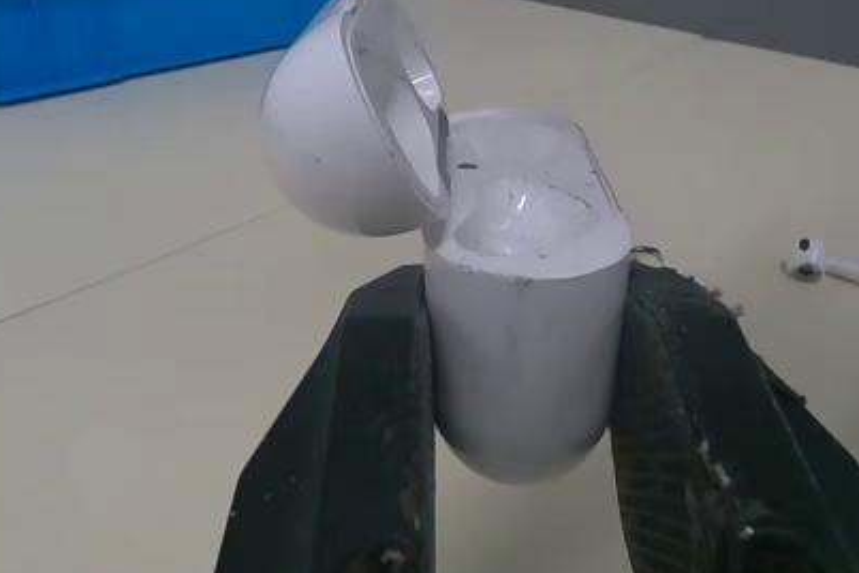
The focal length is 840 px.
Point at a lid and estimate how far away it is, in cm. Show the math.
Location: (351, 114)
Edges: (308, 25), (404, 231)
Size in the image = √((404 − 308)² + (231 − 25)²) = 227 px
True size ≈ 2.1 cm
Distance = focal length × true size ÷ size in the image = 840 × 2.1 ÷ 227 = 7.8 cm
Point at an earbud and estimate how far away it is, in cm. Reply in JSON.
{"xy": [806, 266], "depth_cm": 31.9}
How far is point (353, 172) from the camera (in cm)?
7.4
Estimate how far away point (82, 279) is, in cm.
31.0
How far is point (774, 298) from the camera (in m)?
0.306
